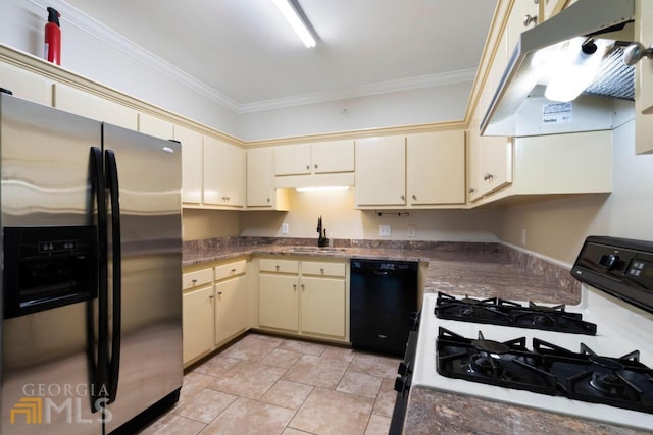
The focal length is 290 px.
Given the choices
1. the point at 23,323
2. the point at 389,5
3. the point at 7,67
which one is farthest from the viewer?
the point at 389,5

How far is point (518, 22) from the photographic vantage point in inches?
43.0

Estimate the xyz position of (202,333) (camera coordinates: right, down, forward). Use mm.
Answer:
(-1016, 953, 2340)

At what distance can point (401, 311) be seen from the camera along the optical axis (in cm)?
248

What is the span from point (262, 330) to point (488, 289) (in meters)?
2.31

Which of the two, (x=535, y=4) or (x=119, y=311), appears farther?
(x=119, y=311)

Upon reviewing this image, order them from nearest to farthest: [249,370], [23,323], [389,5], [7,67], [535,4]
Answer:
1. [535,4]
2. [23,323]
3. [7,67]
4. [389,5]
5. [249,370]

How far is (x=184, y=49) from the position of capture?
2.45 m

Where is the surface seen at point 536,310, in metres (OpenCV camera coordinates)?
(0.76, 0.34, 1.04)

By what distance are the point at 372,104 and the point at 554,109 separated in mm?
2217

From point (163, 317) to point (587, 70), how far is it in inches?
86.1

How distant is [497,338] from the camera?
0.85 meters

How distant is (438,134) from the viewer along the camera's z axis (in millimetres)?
2646

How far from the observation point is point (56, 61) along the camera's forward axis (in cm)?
171

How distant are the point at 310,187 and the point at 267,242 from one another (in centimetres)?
98

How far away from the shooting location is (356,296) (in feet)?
8.57

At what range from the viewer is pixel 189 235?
2.91 meters

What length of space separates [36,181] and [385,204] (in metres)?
2.41

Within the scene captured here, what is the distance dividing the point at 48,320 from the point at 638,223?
225 centimetres

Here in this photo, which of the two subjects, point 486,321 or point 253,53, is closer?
point 486,321

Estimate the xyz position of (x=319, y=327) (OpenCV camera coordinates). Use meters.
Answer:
(-0.06, 1.06, 2.74)

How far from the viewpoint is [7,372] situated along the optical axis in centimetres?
112
